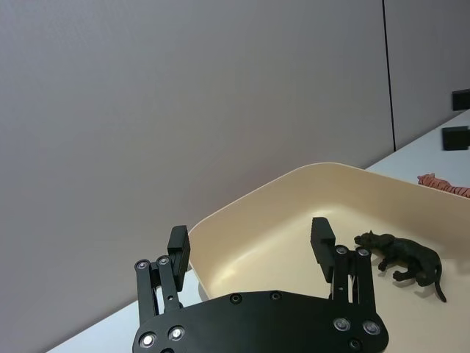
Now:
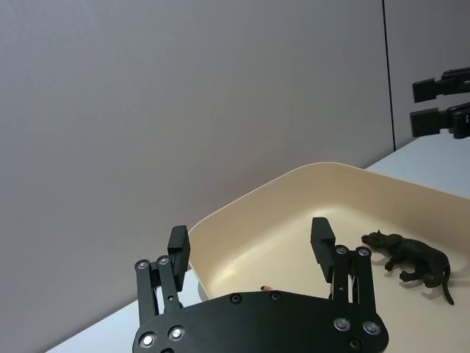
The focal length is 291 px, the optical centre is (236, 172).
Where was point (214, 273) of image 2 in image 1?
[214, 273]
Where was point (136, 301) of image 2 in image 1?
[136, 301]
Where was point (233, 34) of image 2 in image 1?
[233, 36]
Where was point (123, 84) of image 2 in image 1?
[123, 85]
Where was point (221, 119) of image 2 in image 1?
[221, 120]
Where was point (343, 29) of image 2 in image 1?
[342, 30]
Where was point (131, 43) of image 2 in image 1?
[131, 44]
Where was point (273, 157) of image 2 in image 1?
[273, 158]
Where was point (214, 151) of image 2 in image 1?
[214, 152]
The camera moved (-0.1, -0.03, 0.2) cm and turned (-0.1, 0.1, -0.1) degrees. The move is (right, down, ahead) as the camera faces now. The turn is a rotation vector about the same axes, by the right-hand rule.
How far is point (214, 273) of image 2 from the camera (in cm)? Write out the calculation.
Same point in image 1: (214, 273)
Lens distortion: small
Without the rotation = (214, 273) rotated by (0.1, -0.1, 0.1) degrees = (213, 272)
Disparity in x = 213 − 214 = -1 px, too small to triangulate
Depth by eye ≈ 36.5 cm
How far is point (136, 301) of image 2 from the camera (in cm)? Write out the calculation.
Same point in image 1: (136, 301)
Lens distortion: small
Without the rotation = (136, 301) rotated by (0.1, -0.1, 0.1) degrees = (135, 300)
Disparity in x = 135 − 136 = -1 px, too small to triangulate
Depth by eye ≈ 37.6 cm
